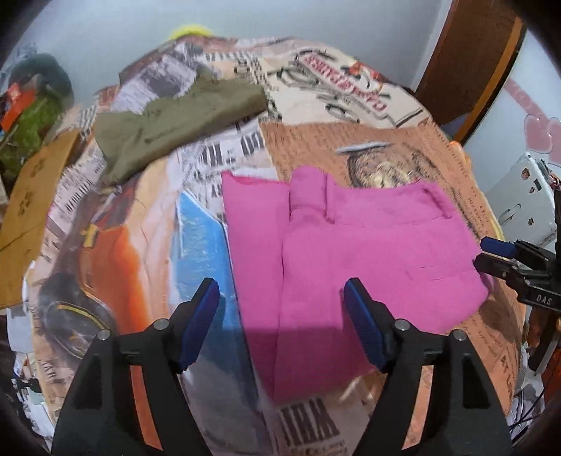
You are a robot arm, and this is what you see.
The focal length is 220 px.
[INFO] front-most of the bed at 438,154, the point at 427,250: The point at 427,250
[INFO] the point at 286,135 distance from lens: 28.6 cm
[INFO] the point at 214,268 depth (from camera): 15.6 cm
[INFO] the point at 434,249/the point at 335,91 closer to camera: The point at 434,249
[INFO] the point at 214,268 → the bed at 438,154 length: 44.4 cm
[INFO] dist the point at 434,249 to the point at 427,250: 1.1 cm
[INFO] distant one of the point at 97,254, the point at 425,118: The point at 425,118
